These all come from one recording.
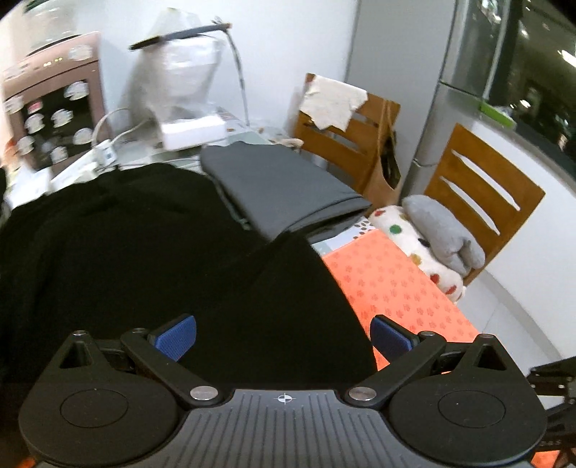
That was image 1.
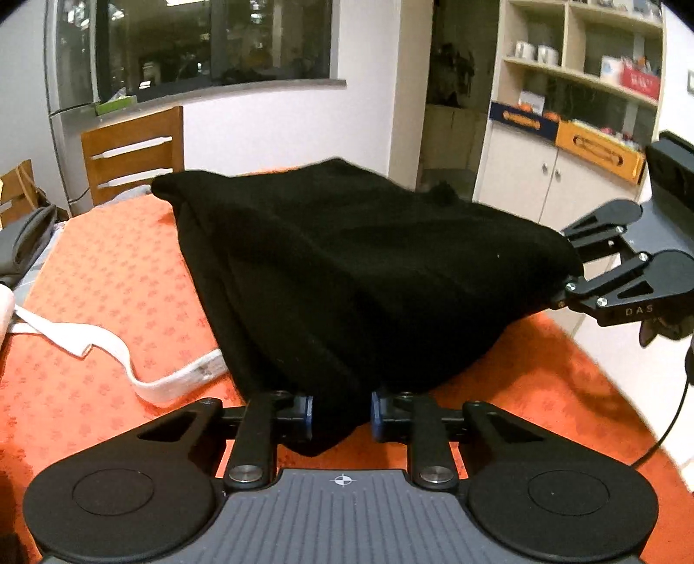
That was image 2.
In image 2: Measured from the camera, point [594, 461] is 4.8 cm away.
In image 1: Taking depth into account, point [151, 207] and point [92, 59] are 49.0 cm apart.
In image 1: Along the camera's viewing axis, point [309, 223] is 36.8 cm out.
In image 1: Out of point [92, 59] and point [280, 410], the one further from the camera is point [92, 59].
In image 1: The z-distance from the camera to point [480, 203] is 73.8 cm.
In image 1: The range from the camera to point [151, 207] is 29.6 cm.
